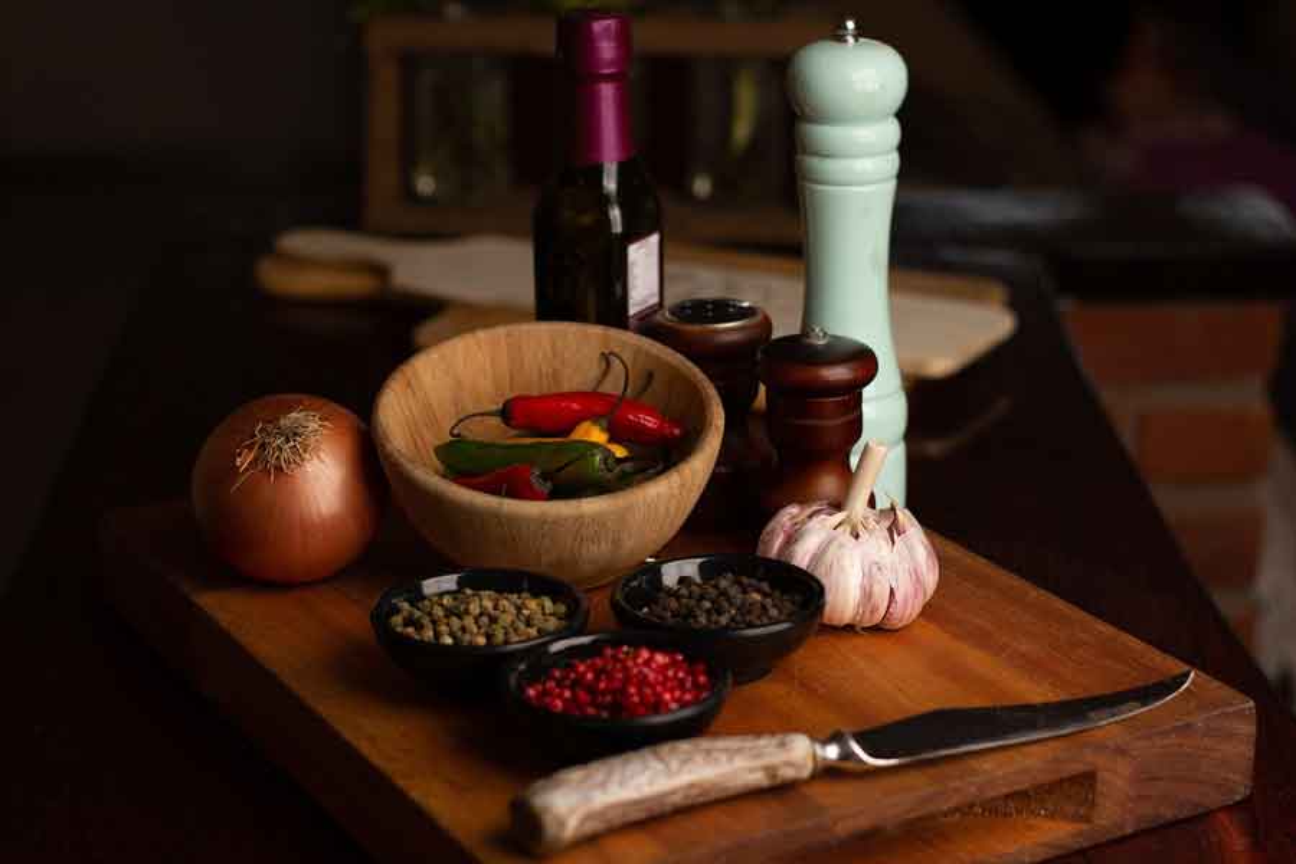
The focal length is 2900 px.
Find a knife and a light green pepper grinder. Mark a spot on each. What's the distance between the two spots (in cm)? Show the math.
Knife: at (794, 762), depth: about 103.8 cm
Light green pepper grinder: at (853, 213), depth: about 126.5 cm
Offset across the image: about 21.7 cm
Depth offset = 126.5 - 103.8 = 22.7 cm
Straight-line distance = sqrt(offset across the image^2 + depth offset^2) = sqrt(21.7^2 + 22.7^2) = 31.4 cm
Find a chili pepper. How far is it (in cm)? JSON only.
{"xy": [578, 411], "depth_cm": 127.0}
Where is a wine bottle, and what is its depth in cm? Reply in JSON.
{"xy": [596, 190], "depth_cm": 134.3}
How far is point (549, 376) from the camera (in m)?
1.298
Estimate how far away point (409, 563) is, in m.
1.262
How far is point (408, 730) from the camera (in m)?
1.100
